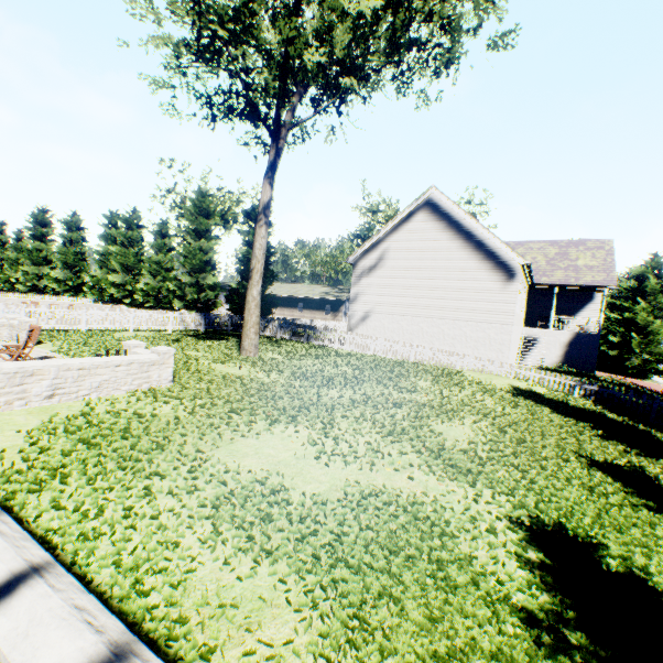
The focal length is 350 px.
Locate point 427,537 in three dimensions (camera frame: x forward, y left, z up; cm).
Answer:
(442, -122, -263)

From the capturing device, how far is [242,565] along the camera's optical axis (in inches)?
139

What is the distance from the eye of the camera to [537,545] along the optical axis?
4825 millimetres

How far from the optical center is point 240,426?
7.08 metres

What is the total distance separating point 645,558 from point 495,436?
3.89 meters

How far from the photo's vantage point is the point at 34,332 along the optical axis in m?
10.6

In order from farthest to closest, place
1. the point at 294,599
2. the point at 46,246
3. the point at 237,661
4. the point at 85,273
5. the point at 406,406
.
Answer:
the point at 46,246
the point at 85,273
the point at 406,406
the point at 294,599
the point at 237,661

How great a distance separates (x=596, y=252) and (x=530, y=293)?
18.2 feet

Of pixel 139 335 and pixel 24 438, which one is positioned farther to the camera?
pixel 139 335

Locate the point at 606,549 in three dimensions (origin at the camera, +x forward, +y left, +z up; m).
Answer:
(4.99, -3.94, -3.12)

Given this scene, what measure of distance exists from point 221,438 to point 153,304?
38.7 metres

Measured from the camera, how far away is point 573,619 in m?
3.59

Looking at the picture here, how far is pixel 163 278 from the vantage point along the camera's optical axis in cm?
3853

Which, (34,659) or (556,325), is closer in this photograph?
(34,659)

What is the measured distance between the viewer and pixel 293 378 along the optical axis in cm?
1207

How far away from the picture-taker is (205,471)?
17.0ft

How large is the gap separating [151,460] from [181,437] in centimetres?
95

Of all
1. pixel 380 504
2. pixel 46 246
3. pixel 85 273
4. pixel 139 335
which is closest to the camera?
pixel 380 504

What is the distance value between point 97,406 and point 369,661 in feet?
22.7

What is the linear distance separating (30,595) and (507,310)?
21.1 m

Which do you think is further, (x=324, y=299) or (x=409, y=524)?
(x=324, y=299)

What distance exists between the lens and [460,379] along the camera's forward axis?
15867mm

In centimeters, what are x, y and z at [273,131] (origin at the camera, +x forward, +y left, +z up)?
(1540, 250, 862)
